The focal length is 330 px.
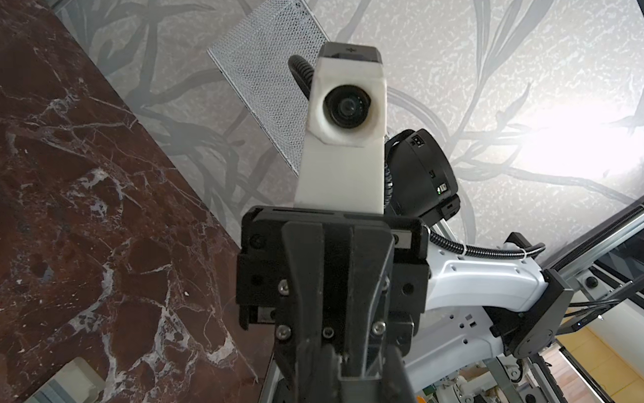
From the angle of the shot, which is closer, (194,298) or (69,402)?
(69,402)

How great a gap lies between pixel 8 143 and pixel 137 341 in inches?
10.03

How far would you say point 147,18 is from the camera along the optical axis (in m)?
0.67

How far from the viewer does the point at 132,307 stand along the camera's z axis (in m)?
0.44

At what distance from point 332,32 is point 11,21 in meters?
0.49

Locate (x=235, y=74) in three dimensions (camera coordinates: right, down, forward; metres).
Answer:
(-0.142, -0.200, 0.566)

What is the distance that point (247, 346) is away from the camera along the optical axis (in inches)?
22.52

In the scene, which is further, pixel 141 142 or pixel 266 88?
pixel 141 142

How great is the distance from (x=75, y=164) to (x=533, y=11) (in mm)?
824

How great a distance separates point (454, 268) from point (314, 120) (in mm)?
246

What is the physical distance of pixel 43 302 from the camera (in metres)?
0.36

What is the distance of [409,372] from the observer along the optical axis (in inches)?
16.88

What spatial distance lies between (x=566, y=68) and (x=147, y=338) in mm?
845

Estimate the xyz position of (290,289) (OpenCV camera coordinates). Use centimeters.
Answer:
(-1.1, 3.1, 13.3)

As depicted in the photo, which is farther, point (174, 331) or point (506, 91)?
point (506, 91)

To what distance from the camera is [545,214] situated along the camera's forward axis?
2.316 feet

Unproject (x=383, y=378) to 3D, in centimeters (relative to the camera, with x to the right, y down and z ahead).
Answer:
(1.5, 3.9, 8.1)

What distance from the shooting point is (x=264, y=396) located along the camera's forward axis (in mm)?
536

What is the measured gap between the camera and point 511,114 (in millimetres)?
657

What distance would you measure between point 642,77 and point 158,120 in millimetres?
1021

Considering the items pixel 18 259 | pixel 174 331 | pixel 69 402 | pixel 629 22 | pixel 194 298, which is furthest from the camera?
pixel 629 22

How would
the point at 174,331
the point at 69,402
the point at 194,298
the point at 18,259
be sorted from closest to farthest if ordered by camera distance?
the point at 69,402, the point at 18,259, the point at 174,331, the point at 194,298

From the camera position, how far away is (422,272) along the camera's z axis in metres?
0.19
